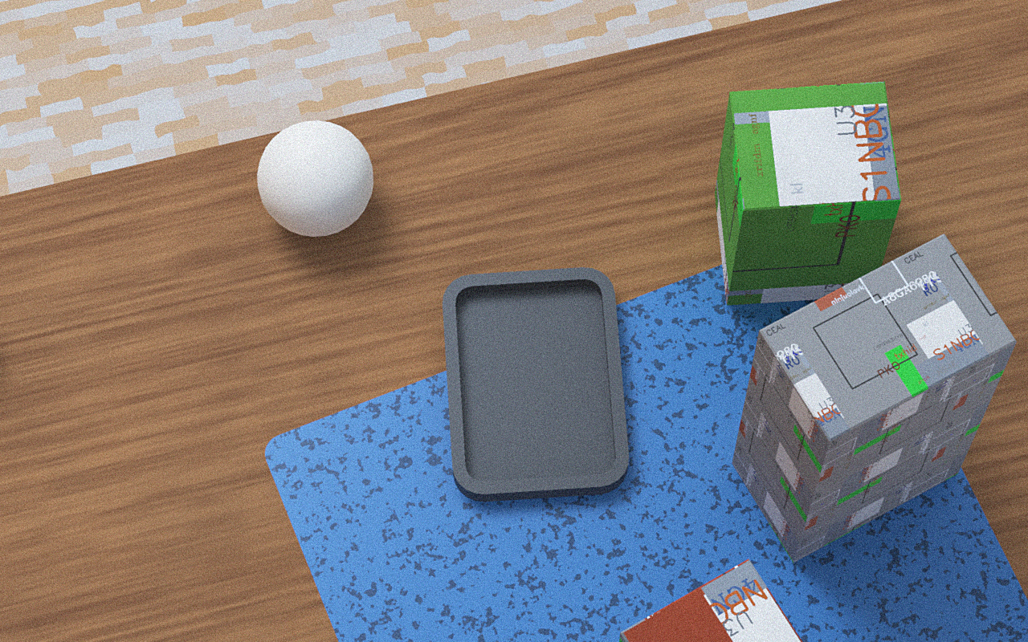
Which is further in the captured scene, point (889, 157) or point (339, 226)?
point (339, 226)

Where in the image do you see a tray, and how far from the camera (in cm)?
(535, 384), 131.3 cm

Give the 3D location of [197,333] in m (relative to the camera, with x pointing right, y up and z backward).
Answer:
(-0.155, -0.006, -1.327)

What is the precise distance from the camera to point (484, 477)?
4.248 ft

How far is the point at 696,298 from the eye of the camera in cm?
133.3

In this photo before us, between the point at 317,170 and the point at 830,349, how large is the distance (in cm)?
29.1

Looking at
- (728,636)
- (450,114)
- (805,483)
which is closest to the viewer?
(728,636)

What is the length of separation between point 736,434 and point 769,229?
113 millimetres

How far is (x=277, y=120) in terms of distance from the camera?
2.235m

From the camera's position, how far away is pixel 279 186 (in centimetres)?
130.4

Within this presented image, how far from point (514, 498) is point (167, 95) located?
1031 millimetres

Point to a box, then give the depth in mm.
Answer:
(868, 396), 1129 mm

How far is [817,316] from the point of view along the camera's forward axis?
1143 mm

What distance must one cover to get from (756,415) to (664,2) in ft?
3.626

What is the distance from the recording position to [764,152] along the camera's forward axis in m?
1.237

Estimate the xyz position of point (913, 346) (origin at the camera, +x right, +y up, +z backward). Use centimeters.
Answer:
(16.8, -1.1, -113.8)

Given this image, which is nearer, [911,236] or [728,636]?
[728,636]

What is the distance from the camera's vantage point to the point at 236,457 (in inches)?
51.30

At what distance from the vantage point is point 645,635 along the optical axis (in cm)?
96.8
